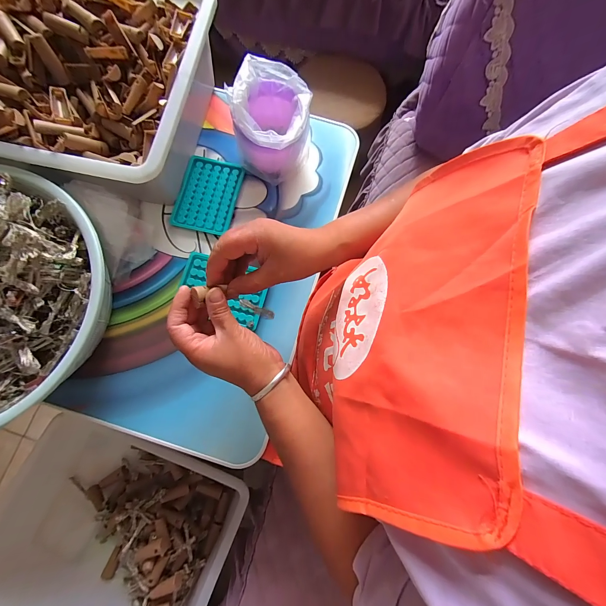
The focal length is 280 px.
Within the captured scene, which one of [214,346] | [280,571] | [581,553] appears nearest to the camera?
[581,553]

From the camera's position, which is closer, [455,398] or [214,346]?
[455,398]

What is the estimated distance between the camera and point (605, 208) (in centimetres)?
14.5

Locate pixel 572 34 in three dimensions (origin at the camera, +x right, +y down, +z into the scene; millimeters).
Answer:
(325, -324, 340)

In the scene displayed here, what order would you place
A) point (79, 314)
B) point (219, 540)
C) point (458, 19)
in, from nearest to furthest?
point (79, 314), point (458, 19), point (219, 540)

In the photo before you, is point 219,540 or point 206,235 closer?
point 206,235

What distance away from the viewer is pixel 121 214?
0.424 metres

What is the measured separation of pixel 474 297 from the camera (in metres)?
0.175

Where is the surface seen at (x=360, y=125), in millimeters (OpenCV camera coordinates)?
(168, -523, 830)

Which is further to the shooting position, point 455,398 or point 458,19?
point 458,19

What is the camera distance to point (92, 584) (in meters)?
0.492

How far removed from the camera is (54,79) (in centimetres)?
37.8

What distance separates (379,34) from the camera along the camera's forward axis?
74.1cm

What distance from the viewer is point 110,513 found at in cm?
52.1

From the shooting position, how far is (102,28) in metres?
0.369

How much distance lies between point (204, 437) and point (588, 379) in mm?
421

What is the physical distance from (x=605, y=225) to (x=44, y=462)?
0.864 metres

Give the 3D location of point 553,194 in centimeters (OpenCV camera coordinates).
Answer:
(14.6, -6.4, 16.5)

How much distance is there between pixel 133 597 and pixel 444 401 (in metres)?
0.672

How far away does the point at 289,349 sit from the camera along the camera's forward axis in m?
0.429

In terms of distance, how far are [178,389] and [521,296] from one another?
16.69 inches

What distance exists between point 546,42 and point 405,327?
0.443 metres

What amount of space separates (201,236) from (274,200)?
13.5 cm
